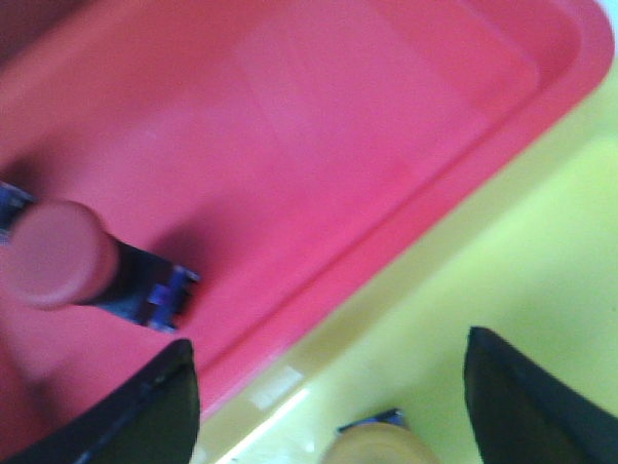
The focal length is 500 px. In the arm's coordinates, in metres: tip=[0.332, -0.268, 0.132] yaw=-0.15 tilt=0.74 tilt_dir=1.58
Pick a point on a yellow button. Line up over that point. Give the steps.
Yellow button: at (380, 463)
Spot straight below the gripper: (375, 400)
Error right in the picture ≈ 0.006 m
Error up in the picture ≈ -0.021 m
Picture right, in the arm's axes = (cos(yaw), sin(yaw)) = (cos(-0.15), sin(-0.15)) = (0.989, -0.149)
Picture up, in the arm's axes = (-sin(yaw), cos(yaw)) = (0.149, 0.989)
Move = error right * picture right + error up * picture up = 0.006 * (0.989, -0.149) + (-0.021) * (0.149, 0.989) = (0.003, -0.022) m
Target = tip + move = (0.332, -0.268) + (0.003, -0.022) = (0.335, -0.290) m
Distance to move = sqrt(0.003^2 + (-0.022)^2) = 0.022 m
Lined up to begin with (within 0.02 m)? 0.022 >= 0.02, so no
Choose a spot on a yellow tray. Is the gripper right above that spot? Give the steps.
Yellow tray: at (554, 258)
Spot straight below the gripper: (375, 400)
Error right in the picture ≈ 0.082 m
Error up in the picture ≈ 0.058 m
Picture right, in the arm's axes = (cos(yaw), sin(yaw)) = (cos(-0.15), sin(-0.15)) = (0.989, -0.149)
Picture up, in the arm's axes = (-sin(yaw), cos(yaw)) = (0.149, 0.989)
Move = error right * picture right + error up * picture up = 0.082 * (0.989, -0.149) + 0.058 * (0.149, 0.989) = (0.090, 0.045) m
Target = tip + move = (0.332, -0.268) + (0.090, 0.045) = (0.422, -0.223) m
Distance to move = sqrt(0.090^2 + 0.045^2) = 0.101 m
Lined up (within 0.02 m)? 0.101 >= 0.02, so no
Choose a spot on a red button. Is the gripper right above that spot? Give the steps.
Red button: at (56, 256)
Spot straight below the gripper: (375, 400)
Error right in the picture ≈ -0.099 m
Error up in the picture ≈ 0.045 m
Picture right, in the arm's axes = (cos(yaw), sin(yaw)) = (cos(-0.15), sin(-0.15)) = (0.989, -0.149)
Picture up, in the arm's axes = (-sin(yaw), cos(yaw)) = (0.149, 0.989)
Move = error right * picture right + error up * picture up = -0.099 * (0.989, -0.149) + 0.045 * (0.149, 0.989) = (-0.091, 0.059) m
Target = tip + move = (0.332, -0.268) + (-0.091, 0.059) = (0.241, -0.209) m
Distance to move = sqrt((-0.091)^2 + 0.059^2) = 0.108 m
Lined up (within 0.02 m)? 0.108 >= 0.02, so no
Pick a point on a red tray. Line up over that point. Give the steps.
Red tray: at (339, 123)
Spot straight below the gripper: (375, 400)
Error right in the picture ≈ -0.011 m
Error up in the picture ≈ 0.134 m
Picture right, in the arm's axes = (cos(yaw), sin(yaw)) = (cos(-0.15), sin(-0.15)) = (0.989, -0.149)
Picture up, in the arm's axes = (-sin(yaw), cos(yaw)) = (0.149, 0.989)
Move = error right * picture right + error up * picture up = -0.011 * (0.989, -0.149) + 0.134 * (0.149, 0.989) = (0.009, 0.134) m
Target = tip + move = (0.332, -0.268) + (0.009, 0.134) = (0.341, -0.134) m
Distance to move = sqrt(0.009^2 + 0.134^2) = 0.134 m
Lined up to begin with (within 0.02 m)? 0.134 >= 0.02, so no
